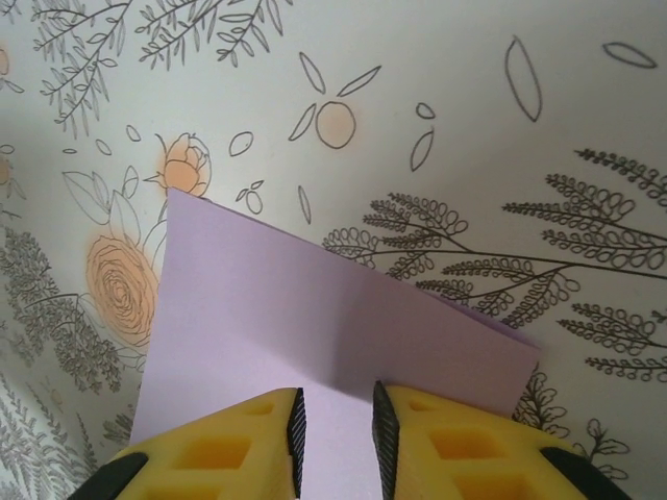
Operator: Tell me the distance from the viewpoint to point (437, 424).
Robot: About 71 millimeters
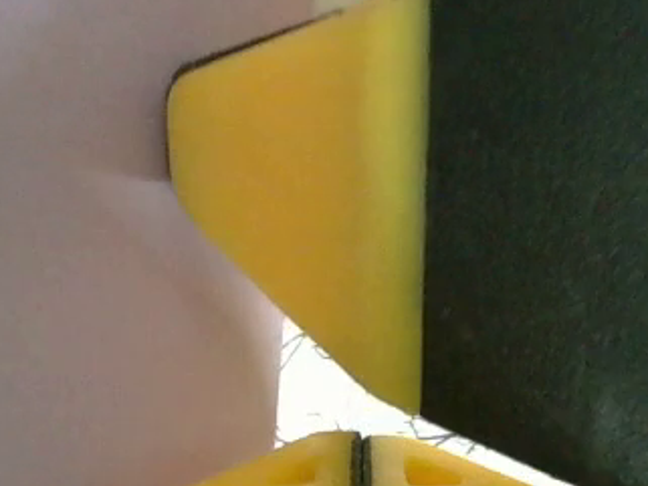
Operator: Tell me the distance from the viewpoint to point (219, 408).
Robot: About 105 millimeters
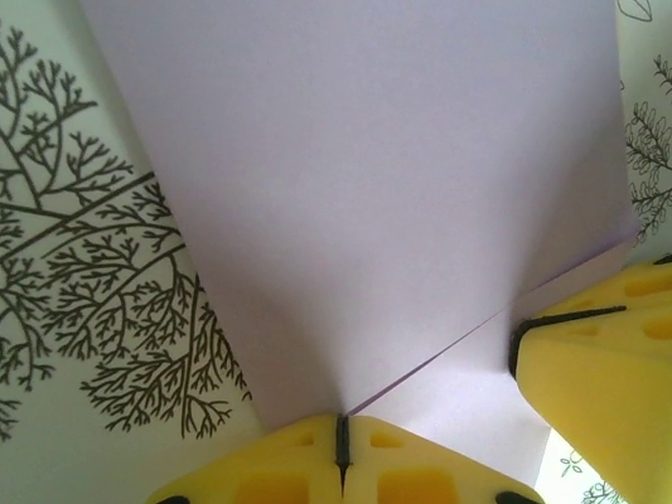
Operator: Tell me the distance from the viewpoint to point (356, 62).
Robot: About 79 millimeters
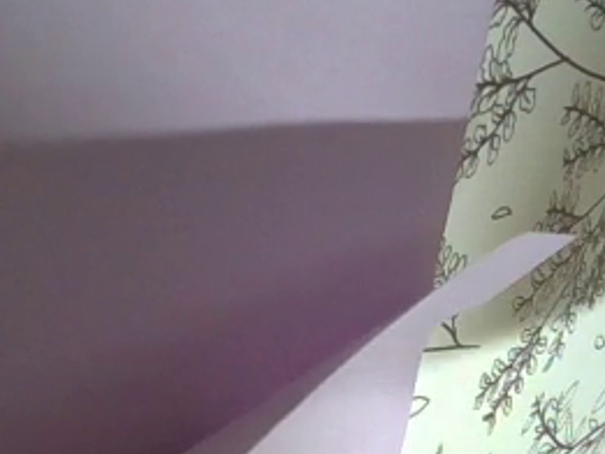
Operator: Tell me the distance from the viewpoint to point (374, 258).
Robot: About 100 millimeters
